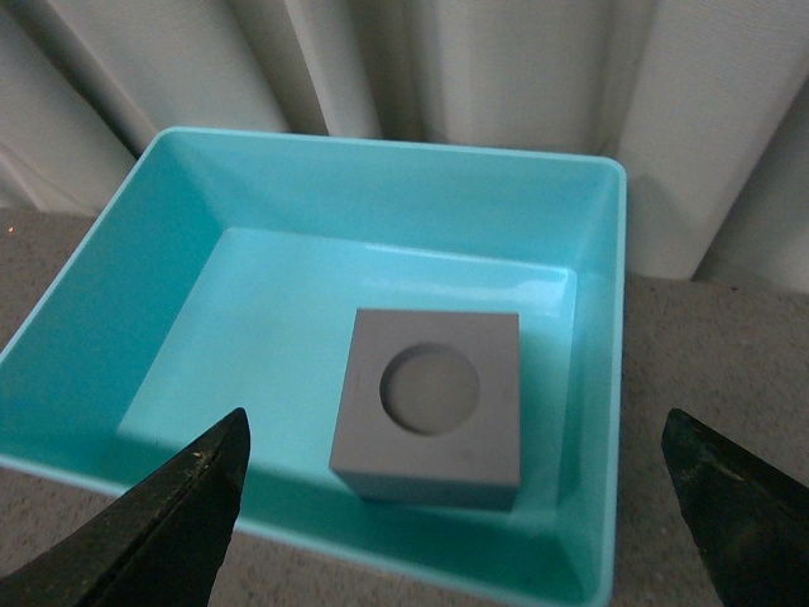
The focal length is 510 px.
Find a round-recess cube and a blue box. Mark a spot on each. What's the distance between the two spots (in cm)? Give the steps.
Round-recess cube: pixel (493, 355), depth ≈ 26.1 cm
Blue box: pixel (381, 190), depth ≈ 35.8 cm
Gap in the image plane ≈ 12.6 cm
Depth gap = 35.8 - 26.1 = 9.7 cm
Straight-line distance = √(gap in the image plane² + depth gap²) = √(12.6² + 9.7²) = 15.9 cm
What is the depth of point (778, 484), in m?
0.076
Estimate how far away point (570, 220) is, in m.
0.335
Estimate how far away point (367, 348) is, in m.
0.274
